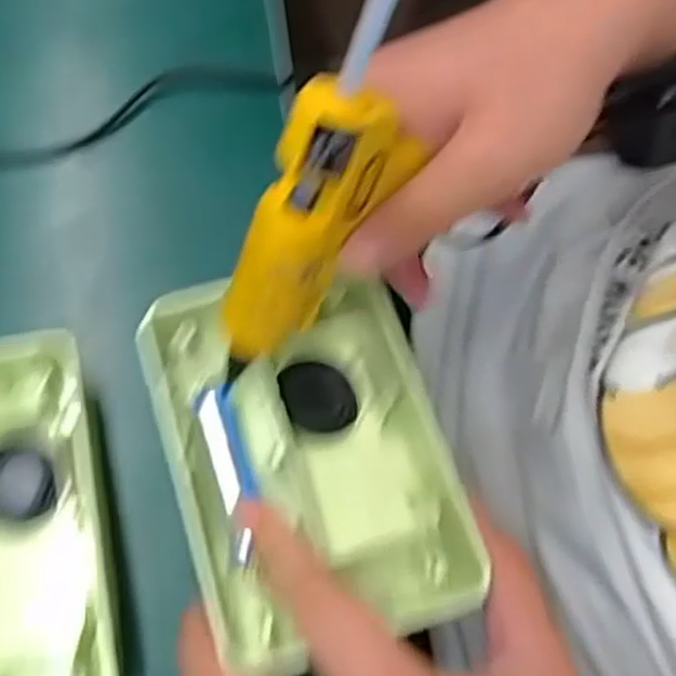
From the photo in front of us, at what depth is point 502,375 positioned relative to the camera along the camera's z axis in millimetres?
461

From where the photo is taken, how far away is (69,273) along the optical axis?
38.5 cm

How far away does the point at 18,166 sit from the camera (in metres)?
0.392

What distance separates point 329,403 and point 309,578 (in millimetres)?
81

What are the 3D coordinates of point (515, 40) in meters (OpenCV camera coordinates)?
(0.068, -0.116, 0.305)

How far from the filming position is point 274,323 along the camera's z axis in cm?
32.9

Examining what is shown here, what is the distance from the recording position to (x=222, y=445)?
0.348 metres

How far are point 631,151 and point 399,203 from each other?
0.114 meters

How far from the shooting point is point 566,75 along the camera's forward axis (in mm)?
302

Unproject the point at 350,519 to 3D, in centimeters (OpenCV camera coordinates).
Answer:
(0.2, 7.3, 37.3)

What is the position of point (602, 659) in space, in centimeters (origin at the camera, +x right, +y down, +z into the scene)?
(10.5, 12.7, 39.4)

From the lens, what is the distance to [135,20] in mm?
1002

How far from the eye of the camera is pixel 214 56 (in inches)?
42.29

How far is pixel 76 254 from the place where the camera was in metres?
0.387
